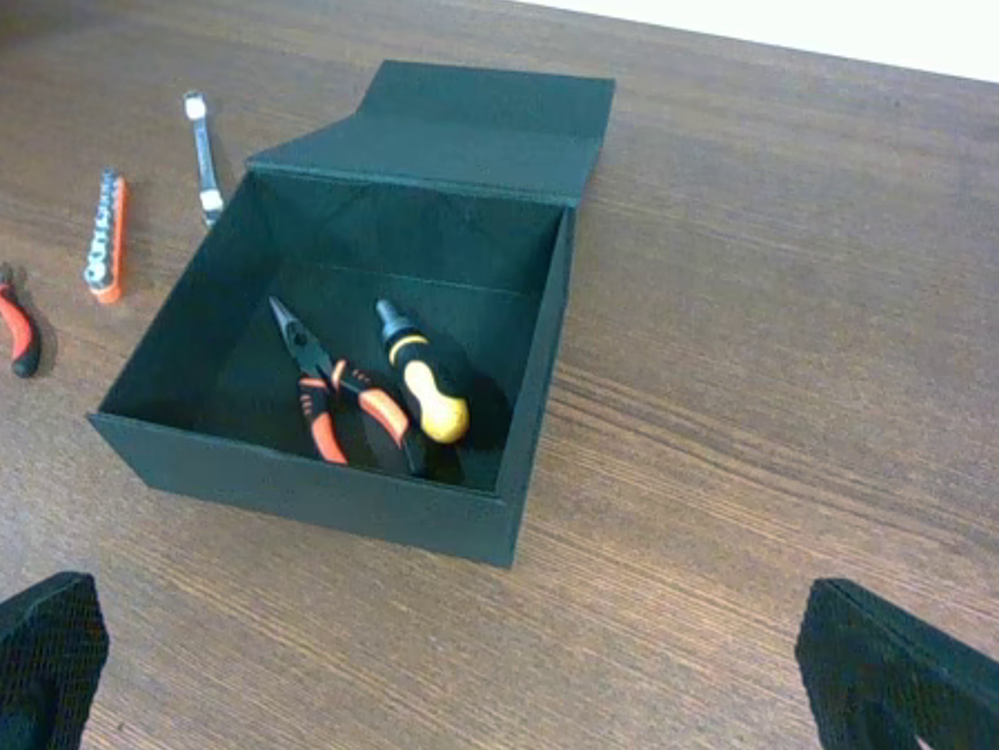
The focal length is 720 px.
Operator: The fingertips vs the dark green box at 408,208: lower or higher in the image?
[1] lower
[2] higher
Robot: [1] lower
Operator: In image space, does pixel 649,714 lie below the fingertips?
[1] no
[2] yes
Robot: [2] yes
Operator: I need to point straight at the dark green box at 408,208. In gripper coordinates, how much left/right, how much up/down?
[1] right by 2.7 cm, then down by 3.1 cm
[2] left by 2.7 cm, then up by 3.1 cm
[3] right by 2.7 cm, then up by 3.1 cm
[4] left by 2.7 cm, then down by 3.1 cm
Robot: [4] left by 2.7 cm, then down by 3.1 cm
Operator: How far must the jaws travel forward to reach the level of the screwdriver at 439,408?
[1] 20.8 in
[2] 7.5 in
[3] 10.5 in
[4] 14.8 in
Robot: [3] 10.5 in
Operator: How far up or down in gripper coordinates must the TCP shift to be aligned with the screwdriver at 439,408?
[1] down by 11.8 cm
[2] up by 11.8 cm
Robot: [1] down by 11.8 cm
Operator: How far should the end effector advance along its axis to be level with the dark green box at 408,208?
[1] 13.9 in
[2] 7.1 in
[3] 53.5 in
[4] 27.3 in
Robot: [1] 13.9 in
